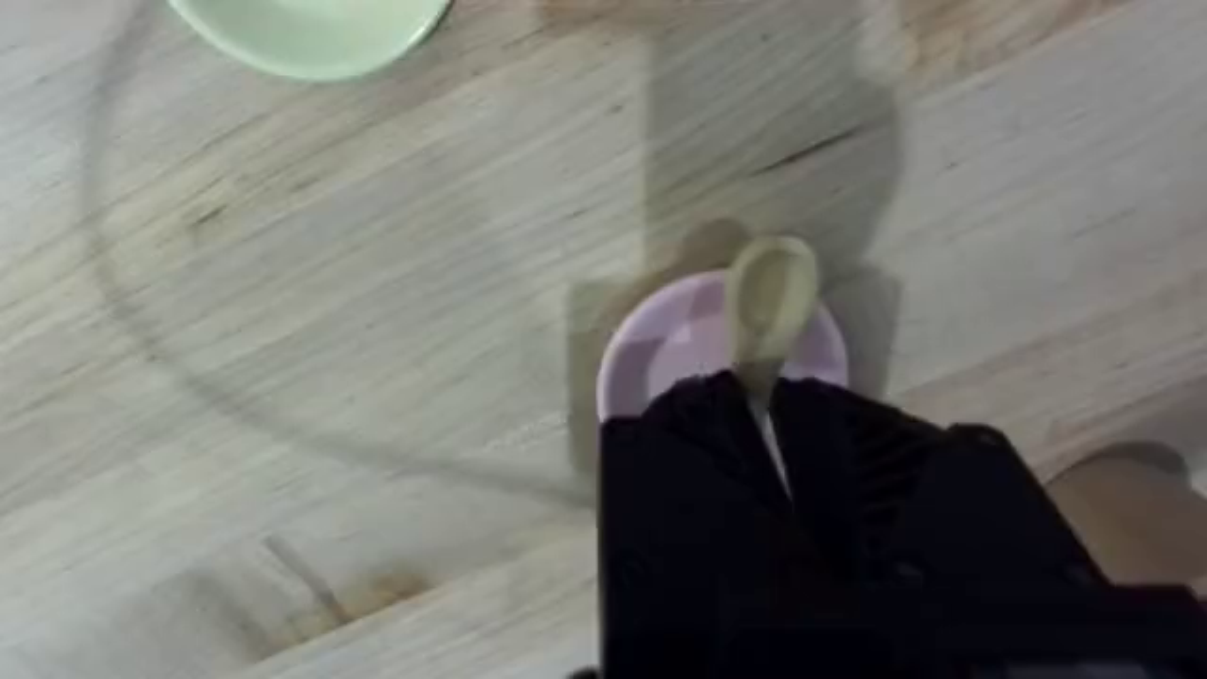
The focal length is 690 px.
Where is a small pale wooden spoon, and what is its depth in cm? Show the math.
Position in the image: (770, 302)
Endpoints: (728, 318), (810, 318)
Span in pixels = 810 - 728 = 82 px
Actual span: about 2.4 cm
Depth = focal length * actual span / span in pixels = 690 * 2.4 / 82 = 20.2 cm
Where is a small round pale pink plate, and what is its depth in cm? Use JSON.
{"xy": [661, 349], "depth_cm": 21.7}
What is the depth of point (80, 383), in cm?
21.3
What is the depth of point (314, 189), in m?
0.20
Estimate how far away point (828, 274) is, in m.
0.22
